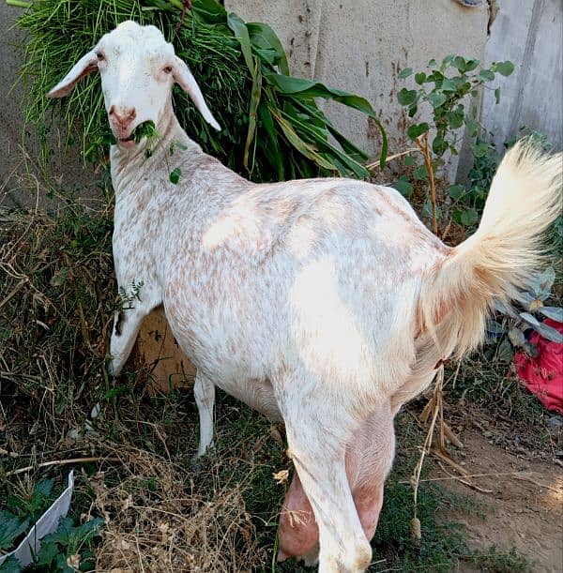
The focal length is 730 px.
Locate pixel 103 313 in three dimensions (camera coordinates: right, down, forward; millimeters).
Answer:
(-711, 109, 2924)

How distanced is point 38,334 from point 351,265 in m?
1.54

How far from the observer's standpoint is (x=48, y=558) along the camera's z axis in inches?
84.7

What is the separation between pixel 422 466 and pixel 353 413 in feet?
4.77

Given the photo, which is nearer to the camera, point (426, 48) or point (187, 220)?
point (187, 220)

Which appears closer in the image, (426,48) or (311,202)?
(311,202)

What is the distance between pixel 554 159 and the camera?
5.74ft

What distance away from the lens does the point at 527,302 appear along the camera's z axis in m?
3.95

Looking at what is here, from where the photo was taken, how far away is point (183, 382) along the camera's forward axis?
3.51 metres

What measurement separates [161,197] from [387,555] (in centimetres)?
156

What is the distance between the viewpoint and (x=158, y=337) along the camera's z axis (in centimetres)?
328

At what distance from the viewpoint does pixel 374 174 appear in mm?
4426

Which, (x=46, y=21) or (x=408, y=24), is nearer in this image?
(x=46, y=21)

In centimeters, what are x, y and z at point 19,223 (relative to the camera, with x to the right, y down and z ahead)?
(-110, -26, 306)

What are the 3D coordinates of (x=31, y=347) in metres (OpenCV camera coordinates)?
(-0.99, 0.24, 2.89)

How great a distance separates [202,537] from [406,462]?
1.23 m

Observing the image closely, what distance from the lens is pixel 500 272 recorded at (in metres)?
1.77

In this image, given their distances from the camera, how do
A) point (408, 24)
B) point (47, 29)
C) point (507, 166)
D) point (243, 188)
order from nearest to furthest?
point (507, 166) < point (243, 188) < point (47, 29) < point (408, 24)

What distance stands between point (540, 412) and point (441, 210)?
131cm

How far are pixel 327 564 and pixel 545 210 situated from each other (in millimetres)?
1111

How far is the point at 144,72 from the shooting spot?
104 inches

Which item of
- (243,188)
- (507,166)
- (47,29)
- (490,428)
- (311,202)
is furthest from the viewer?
(490,428)

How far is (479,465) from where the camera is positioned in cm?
357
